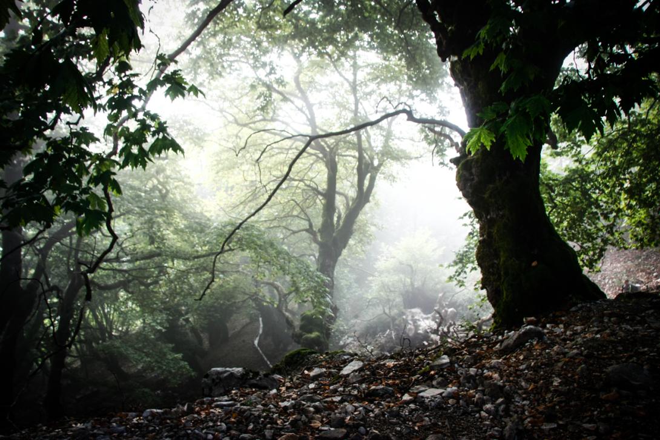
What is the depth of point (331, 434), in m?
2.004
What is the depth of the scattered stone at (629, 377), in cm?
192.0
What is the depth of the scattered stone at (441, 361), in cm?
291.6
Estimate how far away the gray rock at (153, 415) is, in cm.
268.1
